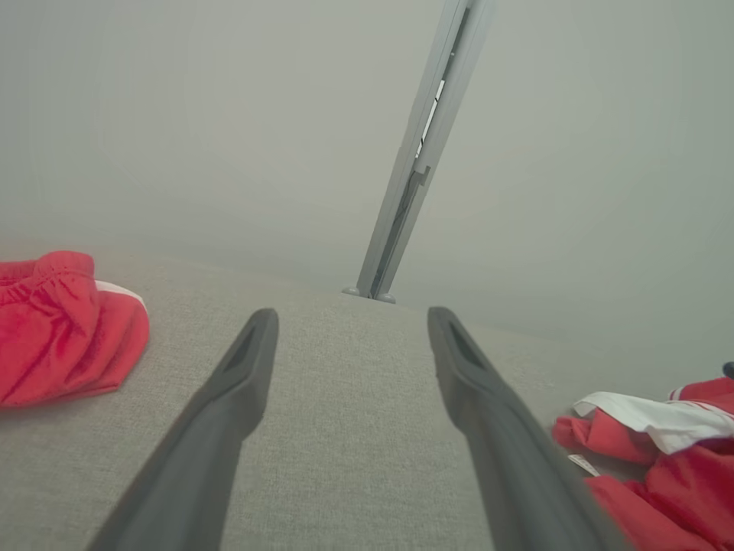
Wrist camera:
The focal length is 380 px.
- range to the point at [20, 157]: 23 in
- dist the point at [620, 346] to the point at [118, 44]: 43 in
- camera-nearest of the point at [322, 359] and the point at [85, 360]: The point at [85, 360]
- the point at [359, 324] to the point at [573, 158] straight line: 20 in
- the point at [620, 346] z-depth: 33 in
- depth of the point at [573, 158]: 26 in
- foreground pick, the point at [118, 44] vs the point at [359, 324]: The point at [359, 324]
